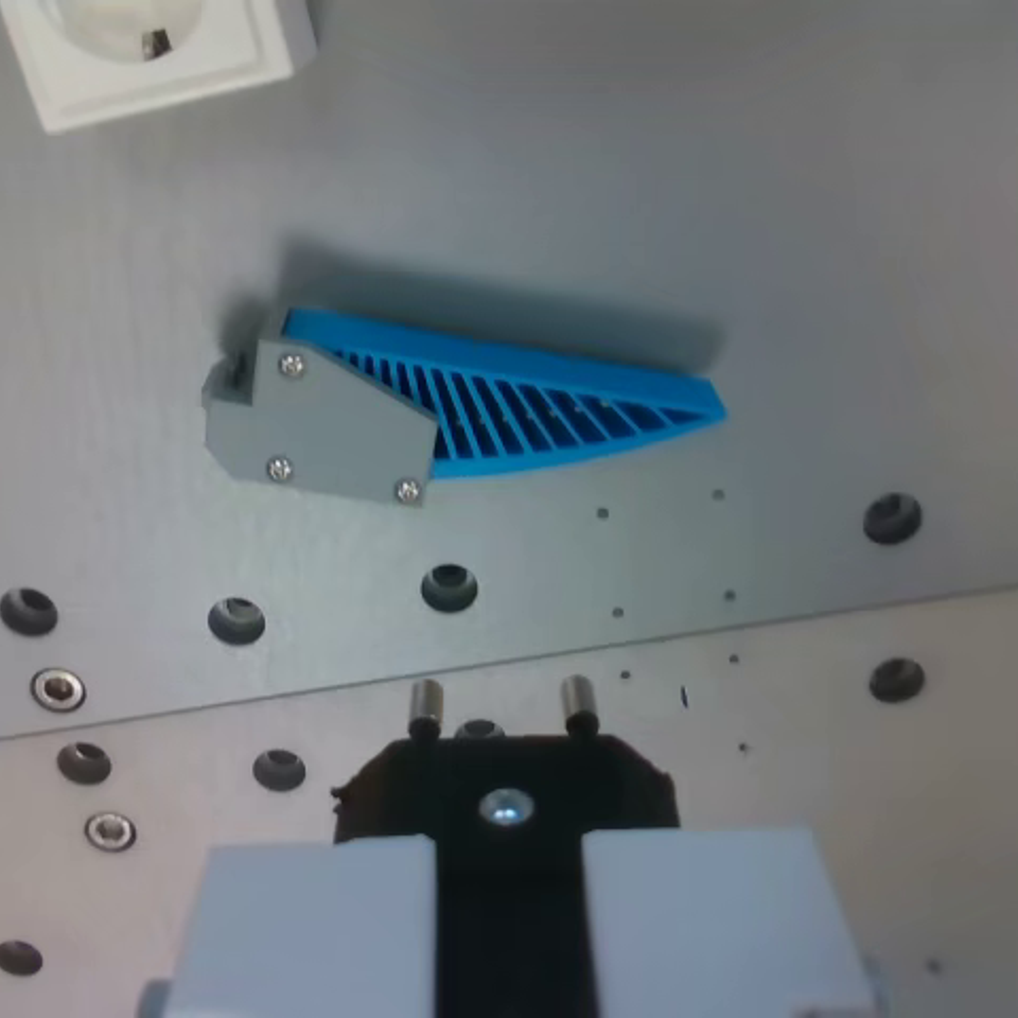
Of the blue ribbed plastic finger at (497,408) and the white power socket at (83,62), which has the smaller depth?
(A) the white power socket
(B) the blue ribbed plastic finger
(A) the white power socket
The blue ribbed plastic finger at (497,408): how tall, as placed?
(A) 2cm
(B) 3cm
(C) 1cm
(B) 3cm
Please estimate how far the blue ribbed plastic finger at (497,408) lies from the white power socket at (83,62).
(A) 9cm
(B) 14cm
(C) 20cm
(B) 14cm
